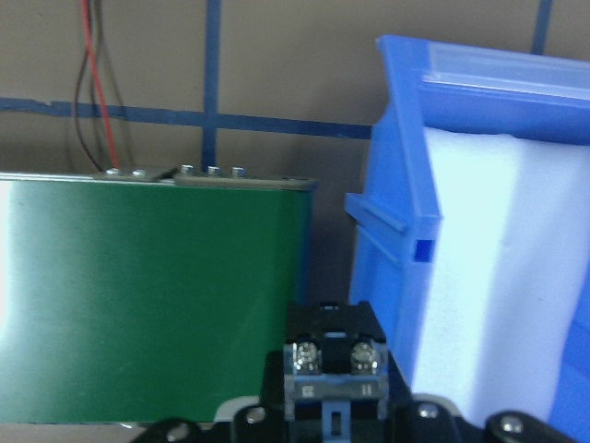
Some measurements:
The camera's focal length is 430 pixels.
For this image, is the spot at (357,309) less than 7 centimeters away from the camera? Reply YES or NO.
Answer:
NO
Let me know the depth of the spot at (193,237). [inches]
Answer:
9.7 inches
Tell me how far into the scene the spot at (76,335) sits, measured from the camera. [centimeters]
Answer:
25.2 centimeters
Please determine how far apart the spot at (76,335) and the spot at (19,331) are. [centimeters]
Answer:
3.2 centimeters
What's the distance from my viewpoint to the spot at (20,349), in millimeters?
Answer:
250 millimeters
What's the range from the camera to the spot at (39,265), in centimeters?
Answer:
24.1 centimeters
